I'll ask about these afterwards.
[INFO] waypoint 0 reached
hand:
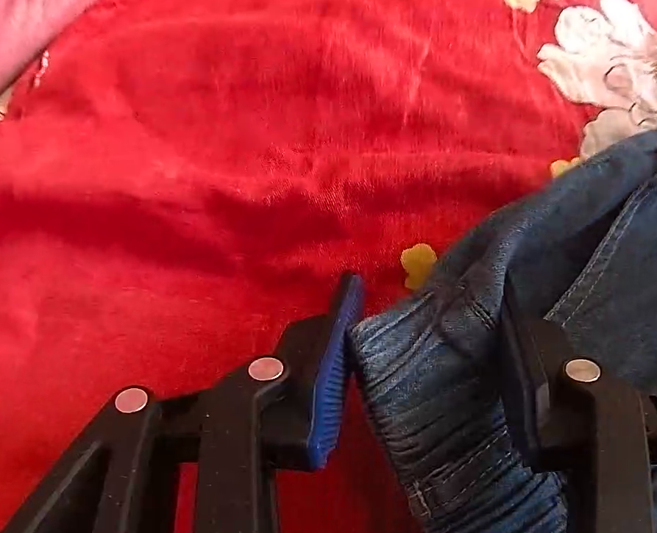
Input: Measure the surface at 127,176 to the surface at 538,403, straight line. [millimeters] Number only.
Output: 162
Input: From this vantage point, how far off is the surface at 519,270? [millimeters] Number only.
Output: 117
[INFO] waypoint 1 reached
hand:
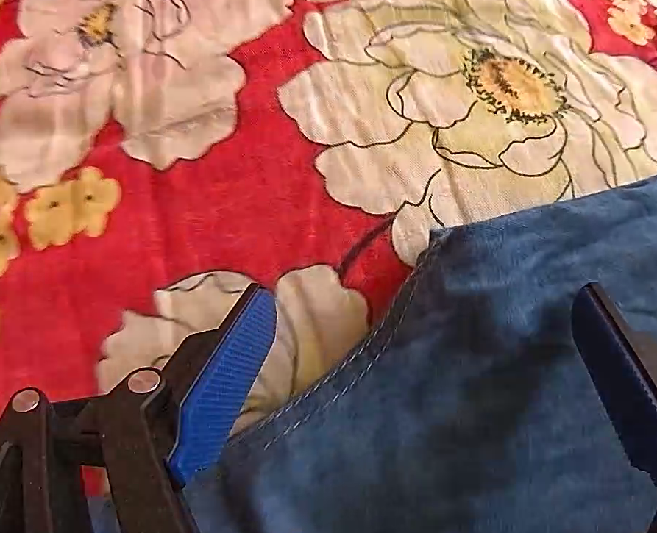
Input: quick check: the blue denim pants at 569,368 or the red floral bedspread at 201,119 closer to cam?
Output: blue denim pants
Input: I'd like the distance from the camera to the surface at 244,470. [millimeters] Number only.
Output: 107
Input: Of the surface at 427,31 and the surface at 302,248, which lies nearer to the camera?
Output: surface at 302,248
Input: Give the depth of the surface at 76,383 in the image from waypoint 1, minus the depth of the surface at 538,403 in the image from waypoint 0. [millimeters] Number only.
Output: 61
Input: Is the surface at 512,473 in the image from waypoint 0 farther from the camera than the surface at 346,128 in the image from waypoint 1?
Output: no
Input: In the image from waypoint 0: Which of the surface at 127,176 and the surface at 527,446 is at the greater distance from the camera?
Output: surface at 127,176
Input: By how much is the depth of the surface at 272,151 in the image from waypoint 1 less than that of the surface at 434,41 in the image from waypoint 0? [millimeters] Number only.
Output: 30
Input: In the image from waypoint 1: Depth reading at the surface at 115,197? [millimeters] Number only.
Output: 149
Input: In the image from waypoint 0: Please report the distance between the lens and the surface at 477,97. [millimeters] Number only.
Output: 173
